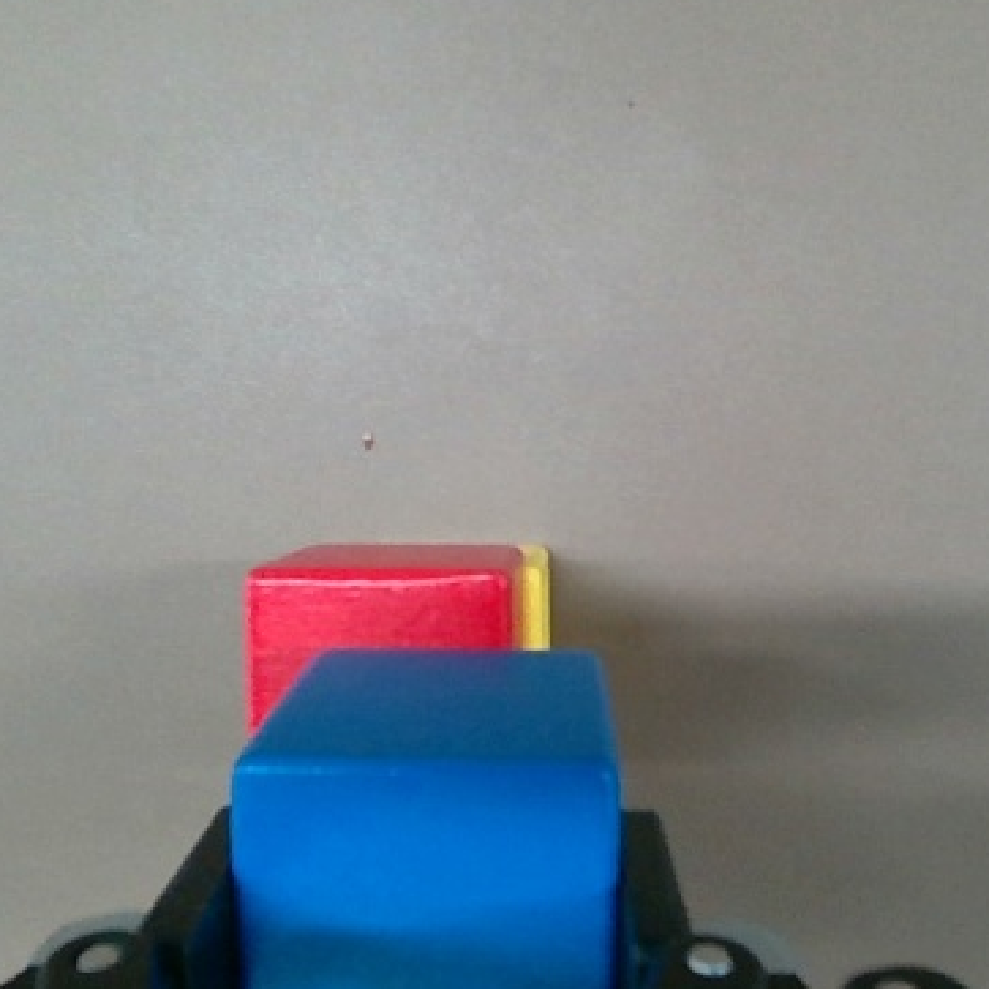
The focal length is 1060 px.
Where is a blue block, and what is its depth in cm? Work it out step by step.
Location: (426, 875)
Edge pixels: (236, 887), (618, 883)
Size in pixels = sqrt((618 - 236)^2 + (887 - 883)^2) = 382 px
Physical size: about 5.0 cm
Distance = focal length * physical size / size in pixels = 1060 * 5.0 / 382 = 13.9 cm
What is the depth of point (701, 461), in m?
0.285
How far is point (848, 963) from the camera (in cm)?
28.8
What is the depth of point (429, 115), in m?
0.286
